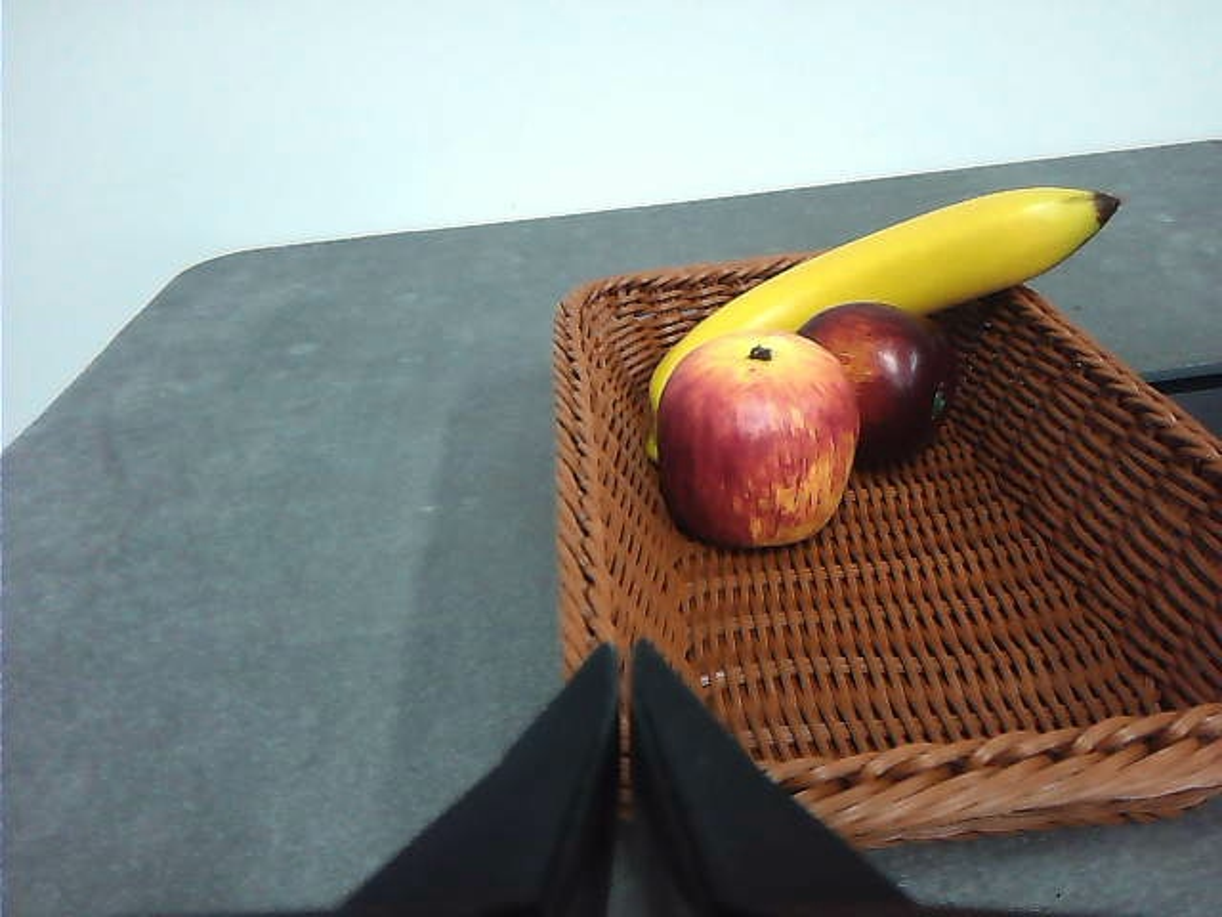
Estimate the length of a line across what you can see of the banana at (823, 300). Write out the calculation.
Real size ~ 18.2 cm
Endpoints: (661, 359), (1112, 198)
Apparent size = sqrt((1112 - 661)**2 + (359 - 198)**2) = 479 px
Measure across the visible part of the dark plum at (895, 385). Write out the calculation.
Real size ~ 5.5 cm
Endpoints: (856, 305), (920, 434)
Apparent size = sqrt((920 - 856)**2 + (434 - 305)**2) = 144 px
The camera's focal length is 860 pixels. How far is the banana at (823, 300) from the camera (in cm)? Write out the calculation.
Distance = focal length * real size / apparent size = 860 * 18.2 / 479 = 32.7 cm
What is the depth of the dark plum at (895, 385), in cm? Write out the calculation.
Distance = focal length * real size / apparent size = 860 * 5.5 / 144 = 32.8 cm
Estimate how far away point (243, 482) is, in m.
0.395
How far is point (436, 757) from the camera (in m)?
0.259
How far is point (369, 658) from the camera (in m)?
0.295
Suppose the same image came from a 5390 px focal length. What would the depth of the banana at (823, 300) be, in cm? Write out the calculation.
Distance = focal length * real size / apparent size = 5390 * 18.2 / 479 = 204.8 cm
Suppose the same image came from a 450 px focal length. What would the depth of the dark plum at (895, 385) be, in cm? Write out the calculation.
Distance = focal length * real size / apparent size = 450 * 5.5 / 144 = 17.2 cm
